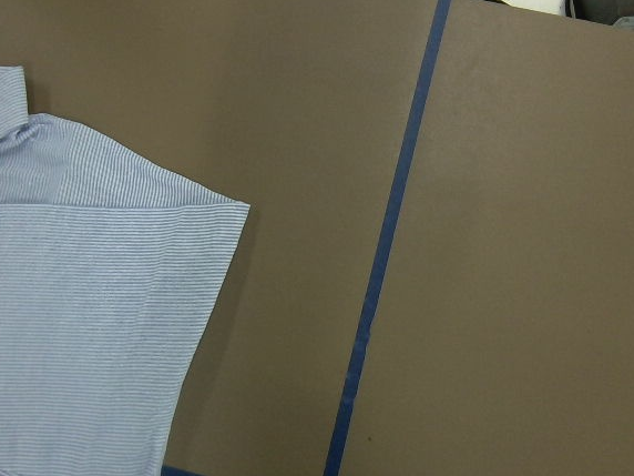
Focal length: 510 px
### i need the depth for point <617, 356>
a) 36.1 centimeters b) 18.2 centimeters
a

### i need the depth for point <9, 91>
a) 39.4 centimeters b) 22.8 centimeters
a

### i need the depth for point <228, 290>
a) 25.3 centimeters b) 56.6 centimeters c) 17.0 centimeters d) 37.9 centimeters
d

